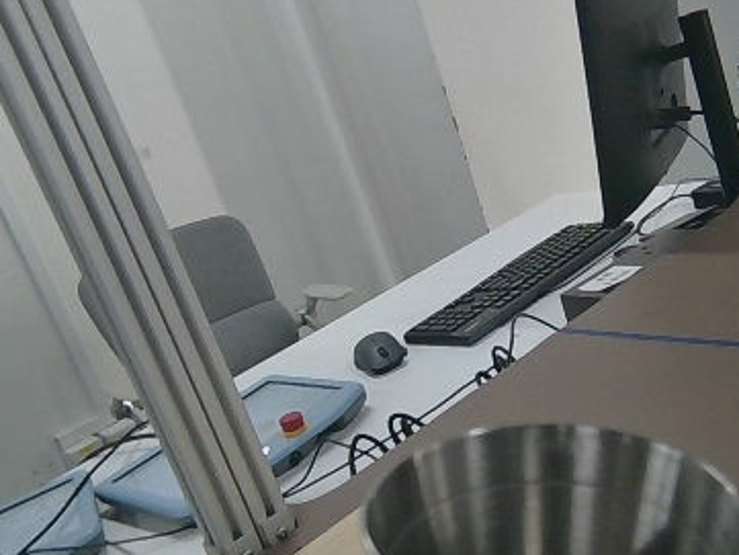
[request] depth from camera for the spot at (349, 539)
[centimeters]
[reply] around 68.5 centimeters
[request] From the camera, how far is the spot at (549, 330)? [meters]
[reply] around 1.269 meters
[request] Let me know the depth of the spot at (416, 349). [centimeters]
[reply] around 137.6 centimeters
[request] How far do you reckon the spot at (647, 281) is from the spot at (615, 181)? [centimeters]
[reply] around 16.2 centimeters
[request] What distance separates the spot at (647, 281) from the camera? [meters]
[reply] around 1.027 meters
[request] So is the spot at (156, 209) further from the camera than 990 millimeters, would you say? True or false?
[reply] false
